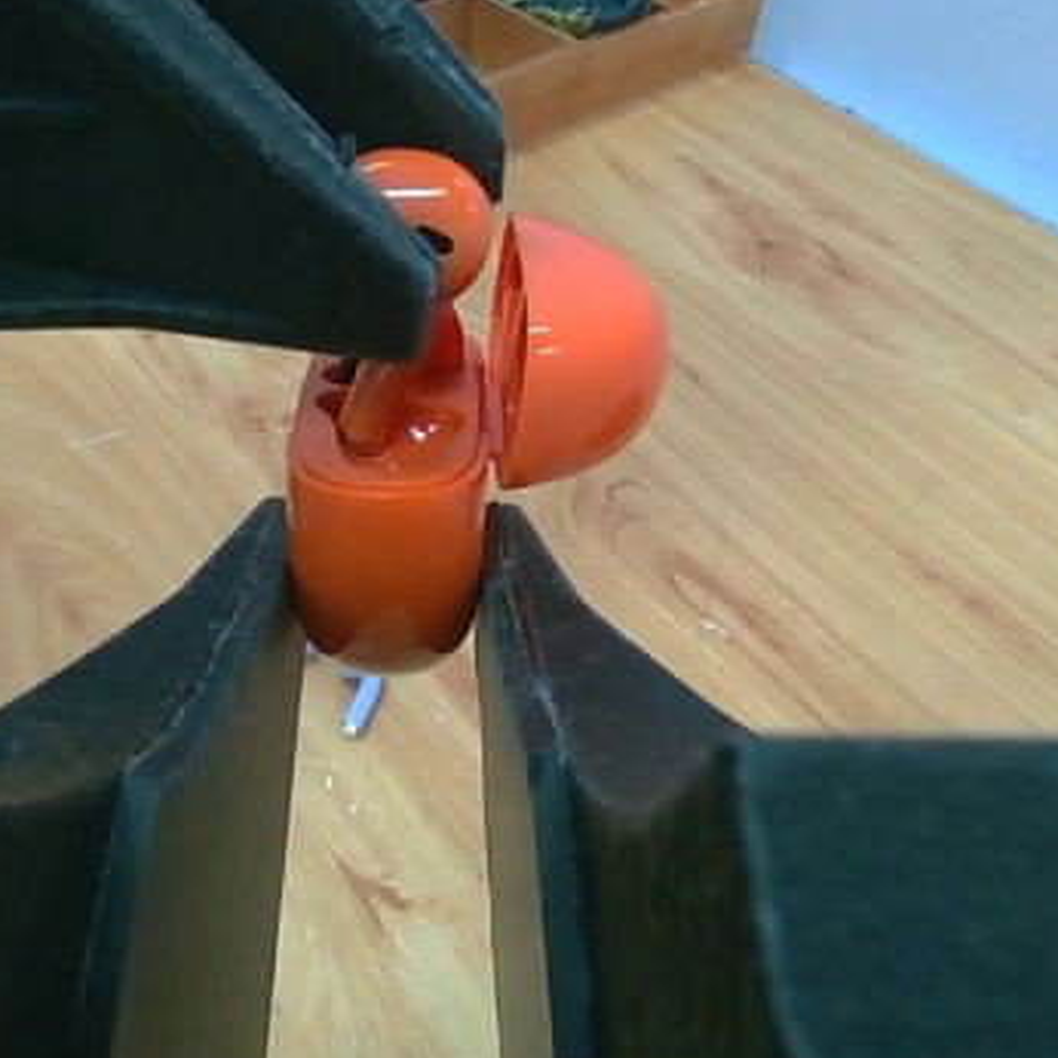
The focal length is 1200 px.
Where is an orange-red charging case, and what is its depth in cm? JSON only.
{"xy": [565, 381], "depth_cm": 11.2}
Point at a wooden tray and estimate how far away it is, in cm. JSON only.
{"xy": [553, 78], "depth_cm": 63.9}
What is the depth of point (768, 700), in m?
0.387
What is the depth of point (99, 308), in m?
0.112
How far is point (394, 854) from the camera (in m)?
0.336
